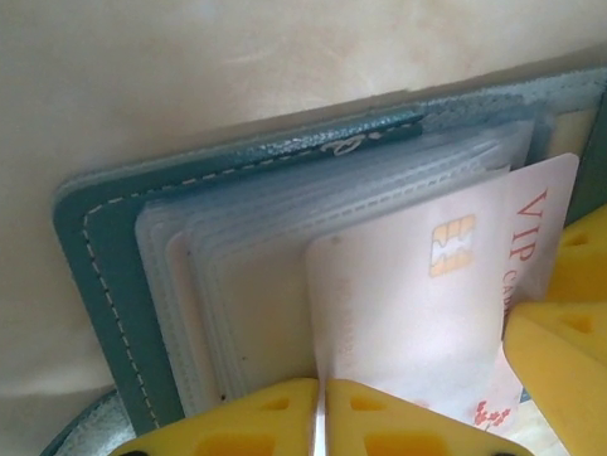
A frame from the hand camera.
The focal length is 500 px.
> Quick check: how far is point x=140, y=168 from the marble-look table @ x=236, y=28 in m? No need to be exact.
0.02
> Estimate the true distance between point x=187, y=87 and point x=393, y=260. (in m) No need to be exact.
0.04
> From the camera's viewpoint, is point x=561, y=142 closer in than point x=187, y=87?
no
